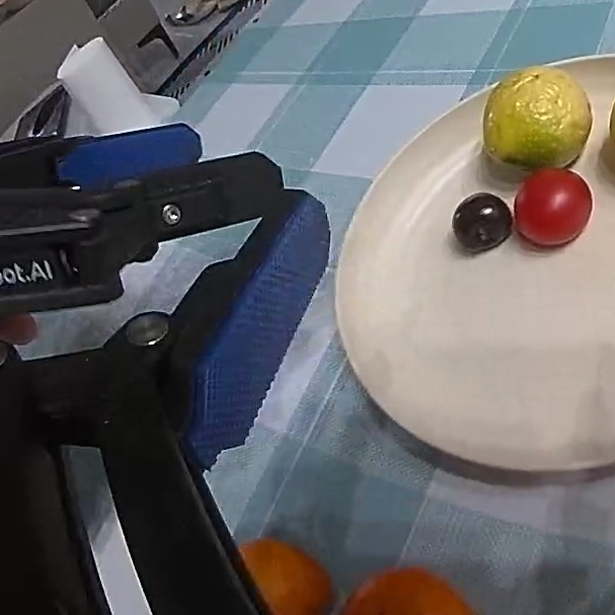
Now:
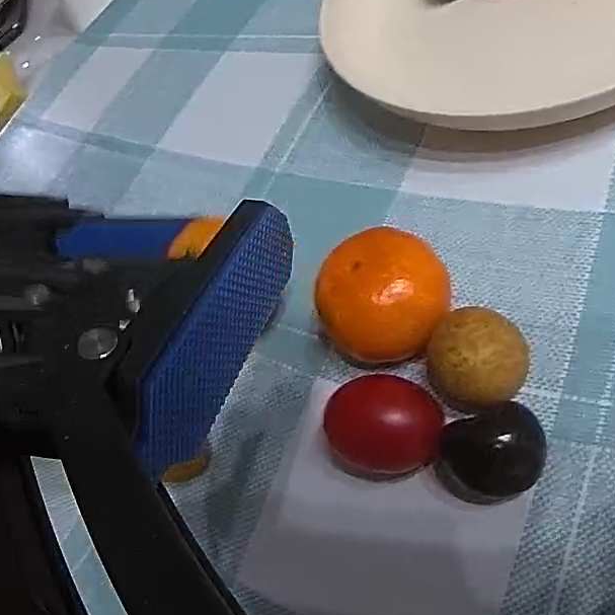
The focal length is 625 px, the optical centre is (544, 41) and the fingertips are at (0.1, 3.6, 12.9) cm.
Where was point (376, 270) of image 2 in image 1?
out of view
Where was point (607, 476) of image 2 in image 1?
out of view
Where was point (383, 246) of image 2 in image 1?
[411, 596]
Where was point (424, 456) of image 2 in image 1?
out of view
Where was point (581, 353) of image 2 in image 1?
out of view
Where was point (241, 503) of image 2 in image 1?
out of view
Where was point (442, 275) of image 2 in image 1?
out of view
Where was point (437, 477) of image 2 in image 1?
out of view
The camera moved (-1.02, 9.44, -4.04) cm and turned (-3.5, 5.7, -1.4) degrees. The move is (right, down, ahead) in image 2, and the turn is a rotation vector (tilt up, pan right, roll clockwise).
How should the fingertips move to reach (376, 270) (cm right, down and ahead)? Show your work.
Match in image 1: out of view, so can't triangulate
Estimated depth: about 16.0 cm
Right of the camera: about -4.7 cm
Down from the camera: about 6.3 cm
From the fingertips = (right, down, depth) - fingertips = (-4.7, 6.3, 16.0) - (0.1, 3.6, 12.9) = (-4.8, 2.7, 3.1) cm
Would the fingertips close on that exact spot? no
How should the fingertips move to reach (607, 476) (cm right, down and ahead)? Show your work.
Match in image 1: out of view, so can't triangulate
Estimated depth: about 13.1 cm
Right of the camera: about 1.6 cm
Down from the camera: about 11.2 cm
From the fingertips = (right, down, depth) - fingertips = (1.6, 11.2, 13.1) - (0.1, 3.6, 12.9) = (1.5, 7.6, 0.2) cm
Would the fingertips close on that exact spot? no
